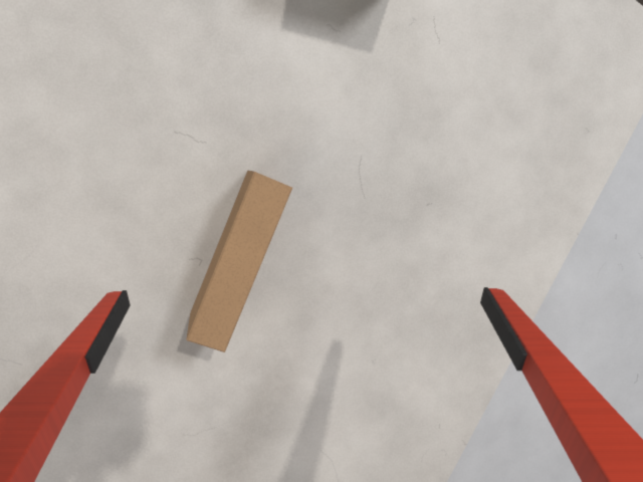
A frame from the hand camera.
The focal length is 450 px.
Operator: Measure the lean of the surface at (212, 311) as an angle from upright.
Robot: around 90 deg
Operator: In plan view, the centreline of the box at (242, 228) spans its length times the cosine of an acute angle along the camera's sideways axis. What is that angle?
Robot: around 67 deg
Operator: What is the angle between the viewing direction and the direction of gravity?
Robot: around 17 deg
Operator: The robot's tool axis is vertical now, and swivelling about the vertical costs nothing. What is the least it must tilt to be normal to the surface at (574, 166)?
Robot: around 0 deg
